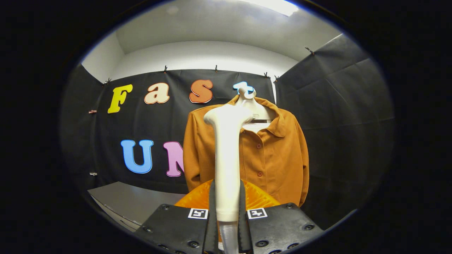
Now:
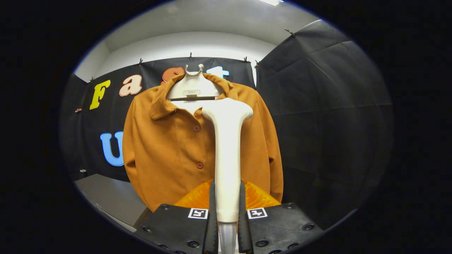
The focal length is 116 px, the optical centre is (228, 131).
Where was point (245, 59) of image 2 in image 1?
[265, 74]
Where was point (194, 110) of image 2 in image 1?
[256, 131]
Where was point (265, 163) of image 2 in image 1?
[301, 170]
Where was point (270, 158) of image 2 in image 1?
[304, 166]
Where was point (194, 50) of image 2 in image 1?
[217, 61]
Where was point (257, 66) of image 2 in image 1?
[277, 81]
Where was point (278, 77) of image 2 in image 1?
[298, 94]
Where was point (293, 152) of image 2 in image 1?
[311, 161]
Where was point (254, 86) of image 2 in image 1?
[274, 100]
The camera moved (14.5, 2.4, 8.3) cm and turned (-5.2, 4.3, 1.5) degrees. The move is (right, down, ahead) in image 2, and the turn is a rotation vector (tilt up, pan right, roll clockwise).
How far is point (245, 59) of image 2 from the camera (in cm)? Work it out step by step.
In image 1: (265, 74)
Lens distortion: too large to triangulate
Depth by eye ≈ 104.3 cm
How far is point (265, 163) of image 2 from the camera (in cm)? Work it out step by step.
In image 1: (301, 170)
Lens distortion: too large to triangulate
Depth by eye ≈ 30.4 cm
